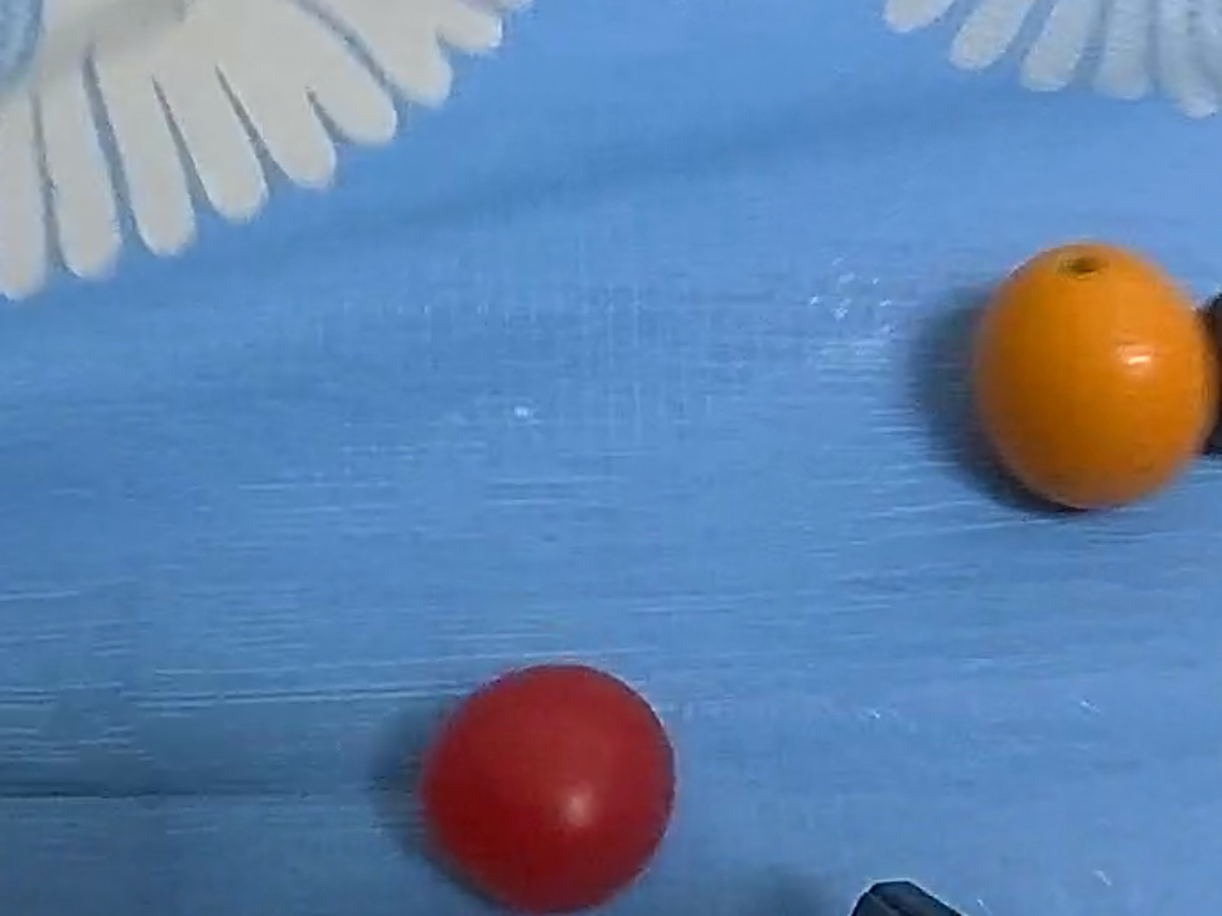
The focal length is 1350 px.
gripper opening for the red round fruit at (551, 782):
1.2 inches
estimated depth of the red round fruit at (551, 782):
6.3 inches
